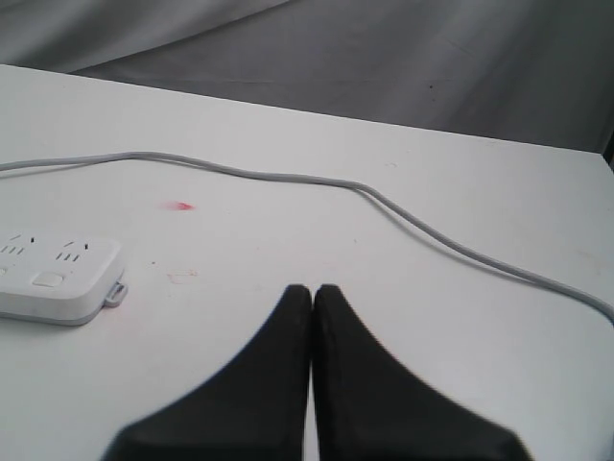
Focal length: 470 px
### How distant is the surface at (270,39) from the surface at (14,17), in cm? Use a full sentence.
As the crow flies, the surface at (14,17) to the surface at (270,39) is 67.4cm.

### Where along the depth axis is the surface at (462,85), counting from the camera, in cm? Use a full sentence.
Along the camera's viewing axis, the surface at (462,85) is 119.3cm out.

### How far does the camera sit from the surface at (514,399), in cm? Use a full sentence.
Looking through the camera, the surface at (514,399) is about 32.1cm away.

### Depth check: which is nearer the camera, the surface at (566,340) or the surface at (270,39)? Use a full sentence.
Measured from the camera, the closer of the surface at (566,340) and the surface at (270,39) is the surface at (566,340).

